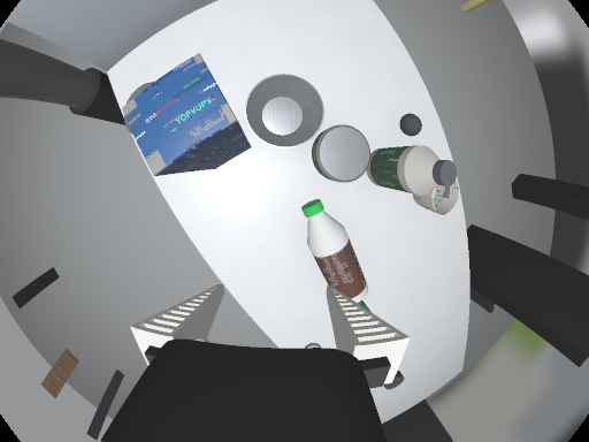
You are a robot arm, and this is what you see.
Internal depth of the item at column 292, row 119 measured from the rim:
3.7 centimeters
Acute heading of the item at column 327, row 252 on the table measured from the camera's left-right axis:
64 deg
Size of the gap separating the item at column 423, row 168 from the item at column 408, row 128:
3.8 centimeters
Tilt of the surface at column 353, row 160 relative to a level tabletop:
0 deg
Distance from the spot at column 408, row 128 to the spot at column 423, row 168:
12.7 centimeters
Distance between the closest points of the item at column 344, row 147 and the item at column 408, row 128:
8.1 centimeters
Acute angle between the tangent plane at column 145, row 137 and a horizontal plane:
0 deg
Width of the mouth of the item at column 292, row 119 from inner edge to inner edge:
10.1 centimeters
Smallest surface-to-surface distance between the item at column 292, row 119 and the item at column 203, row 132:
0.9 centimeters
